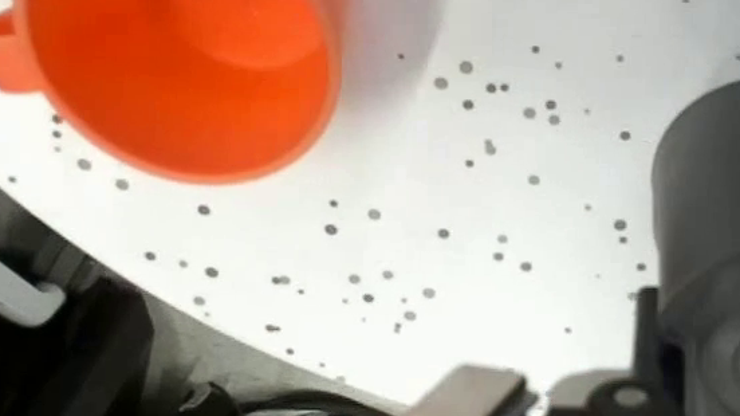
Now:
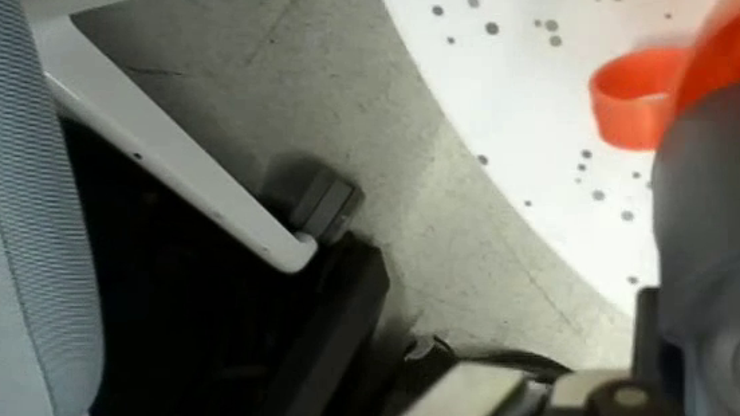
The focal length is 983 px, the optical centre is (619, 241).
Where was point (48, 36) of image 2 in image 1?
out of view
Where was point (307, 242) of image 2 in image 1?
[52, 292]
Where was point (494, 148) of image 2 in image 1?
out of view
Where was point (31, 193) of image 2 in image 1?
out of view
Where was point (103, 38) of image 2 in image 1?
out of view
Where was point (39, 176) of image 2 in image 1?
out of view
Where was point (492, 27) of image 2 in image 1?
out of view
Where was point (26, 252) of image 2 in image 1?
out of view
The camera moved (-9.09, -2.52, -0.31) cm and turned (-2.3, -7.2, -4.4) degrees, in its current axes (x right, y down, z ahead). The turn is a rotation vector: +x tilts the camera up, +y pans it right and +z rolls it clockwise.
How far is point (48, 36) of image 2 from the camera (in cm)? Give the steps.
In image 1: out of view, so can't triangulate
Depth by eye ≈ 71.8 cm
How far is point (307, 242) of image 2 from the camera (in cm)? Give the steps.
In image 1: (52, 292)
Lens distortion: small
Corrected for the turn = (52, 292) rotated by (2.3, 7.2, 4.4) degrees = (206, 214)
Parallax in x = 206 − 307 = -101 px
Pixels from centre = 206 − 619 = -413 px
Depth = (focal length × move right − pixels from centre × move ahead) / parallax = (983 × (-9.09) − (-413) × (-0.31)) / (-101) = (-8935.47 − 128.03) / (-101) = -9063.5 / (-101) = 89.7 cm
